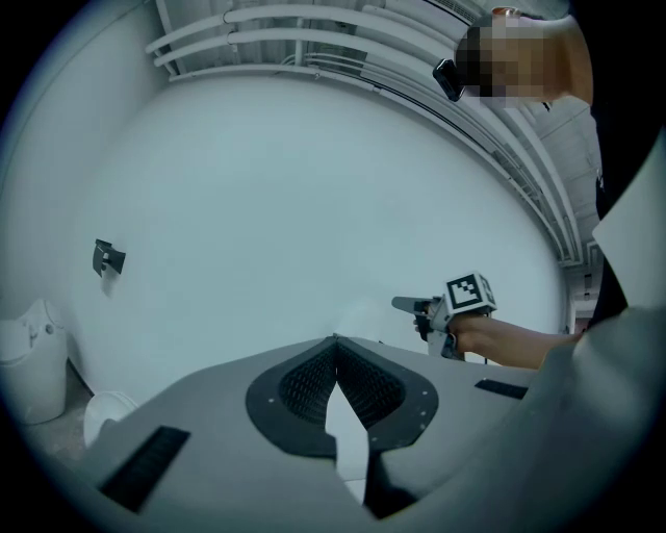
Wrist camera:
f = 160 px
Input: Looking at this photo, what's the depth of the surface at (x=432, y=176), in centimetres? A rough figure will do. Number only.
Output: 71
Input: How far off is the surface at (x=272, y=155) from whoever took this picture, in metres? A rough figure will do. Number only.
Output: 0.56
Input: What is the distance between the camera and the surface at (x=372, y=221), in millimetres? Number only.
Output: 588
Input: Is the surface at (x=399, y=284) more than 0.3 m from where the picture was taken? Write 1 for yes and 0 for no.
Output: 1
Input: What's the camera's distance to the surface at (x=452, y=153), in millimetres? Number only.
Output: 823
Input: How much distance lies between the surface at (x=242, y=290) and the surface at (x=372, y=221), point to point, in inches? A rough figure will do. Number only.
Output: 21
